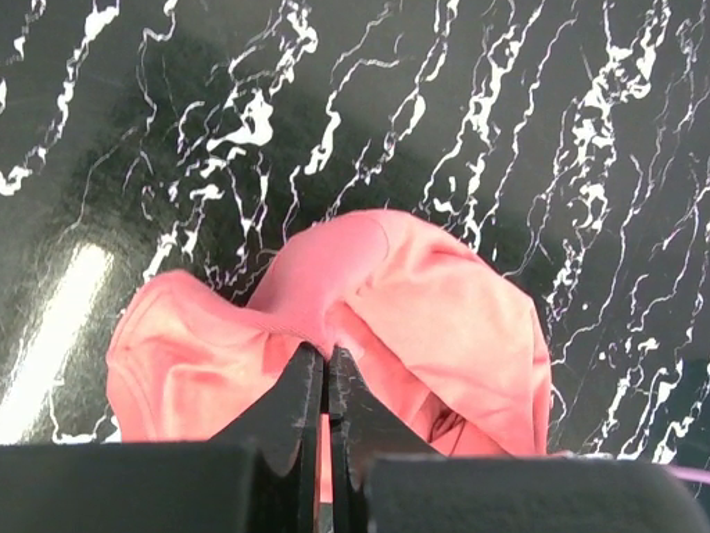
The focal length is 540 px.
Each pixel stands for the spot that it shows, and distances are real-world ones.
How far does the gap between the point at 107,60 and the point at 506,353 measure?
358 millimetres

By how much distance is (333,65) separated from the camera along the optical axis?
422 mm

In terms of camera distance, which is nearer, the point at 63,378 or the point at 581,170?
the point at 63,378

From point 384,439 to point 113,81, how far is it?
37.1 cm

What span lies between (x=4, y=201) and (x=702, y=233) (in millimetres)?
594

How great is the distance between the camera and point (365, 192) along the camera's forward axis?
0.426 meters

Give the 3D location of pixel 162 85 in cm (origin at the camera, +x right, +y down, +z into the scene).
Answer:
(-13.6, -12.8, 38.3)

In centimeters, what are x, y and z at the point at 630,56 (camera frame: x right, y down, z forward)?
(25.1, -19.1, 50.8)

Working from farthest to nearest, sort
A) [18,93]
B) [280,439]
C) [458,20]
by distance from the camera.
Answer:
[458,20]
[18,93]
[280,439]

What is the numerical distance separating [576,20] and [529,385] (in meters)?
0.323

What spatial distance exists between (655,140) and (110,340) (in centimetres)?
50.1

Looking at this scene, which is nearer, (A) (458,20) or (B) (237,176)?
(B) (237,176)

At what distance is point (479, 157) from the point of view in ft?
1.501

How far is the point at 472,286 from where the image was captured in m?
0.405

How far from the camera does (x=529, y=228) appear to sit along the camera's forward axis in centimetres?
47.1

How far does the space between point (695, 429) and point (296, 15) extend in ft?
1.706

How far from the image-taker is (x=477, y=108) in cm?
45.9

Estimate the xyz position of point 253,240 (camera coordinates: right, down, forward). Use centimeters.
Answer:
(-7.6, -1.9, 39.9)

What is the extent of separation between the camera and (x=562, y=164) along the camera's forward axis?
19.00 inches

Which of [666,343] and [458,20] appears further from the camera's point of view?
[666,343]

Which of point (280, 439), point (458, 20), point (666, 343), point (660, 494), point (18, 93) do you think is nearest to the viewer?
point (660, 494)

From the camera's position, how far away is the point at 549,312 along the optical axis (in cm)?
47.5

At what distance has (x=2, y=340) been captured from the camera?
0.346m
